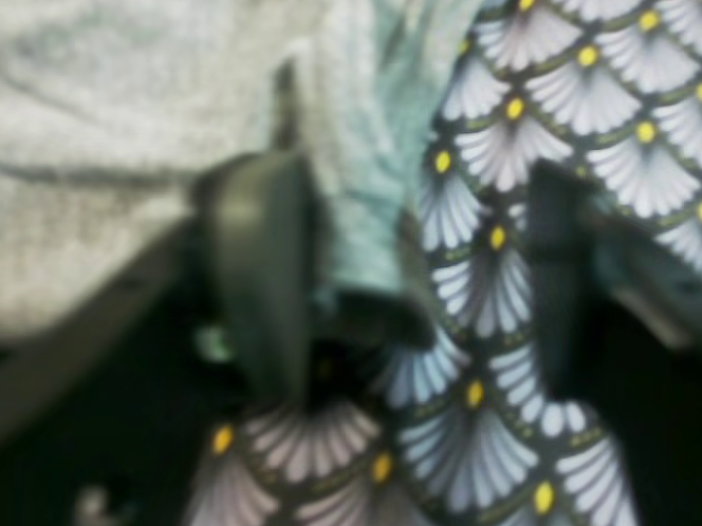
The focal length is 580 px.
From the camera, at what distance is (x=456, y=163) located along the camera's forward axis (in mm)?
161

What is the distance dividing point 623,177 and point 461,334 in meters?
0.07

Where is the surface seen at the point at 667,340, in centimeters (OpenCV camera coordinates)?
(4.0, 1.0, 6.9)

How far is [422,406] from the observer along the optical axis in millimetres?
143

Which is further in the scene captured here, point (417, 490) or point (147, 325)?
point (417, 490)

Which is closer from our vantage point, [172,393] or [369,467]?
[172,393]

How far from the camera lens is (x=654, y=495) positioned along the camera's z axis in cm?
7.6

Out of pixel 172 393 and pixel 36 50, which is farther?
pixel 36 50

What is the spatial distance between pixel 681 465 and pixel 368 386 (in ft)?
0.28

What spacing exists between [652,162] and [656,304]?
0.337 ft

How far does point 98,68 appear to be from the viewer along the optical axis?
0.15m

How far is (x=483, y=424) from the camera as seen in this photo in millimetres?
140

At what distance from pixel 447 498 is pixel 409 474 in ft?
0.03

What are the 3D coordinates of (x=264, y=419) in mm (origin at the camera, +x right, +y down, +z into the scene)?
(-20, 38, 145)

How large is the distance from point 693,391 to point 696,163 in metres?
0.12

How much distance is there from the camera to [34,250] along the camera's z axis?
13.6cm

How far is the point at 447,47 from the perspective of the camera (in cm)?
16.8

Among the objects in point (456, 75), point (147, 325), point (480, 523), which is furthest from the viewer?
point (456, 75)

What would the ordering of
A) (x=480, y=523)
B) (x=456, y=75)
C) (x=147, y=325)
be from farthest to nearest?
(x=456, y=75)
(x=480, y=523)
(x=147, y=325)

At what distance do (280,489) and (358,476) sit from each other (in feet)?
0.06

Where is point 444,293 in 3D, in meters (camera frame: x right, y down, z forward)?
(0.025, 0.008, 0.150)

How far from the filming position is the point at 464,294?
0.491 ft

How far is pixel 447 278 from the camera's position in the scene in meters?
0.15
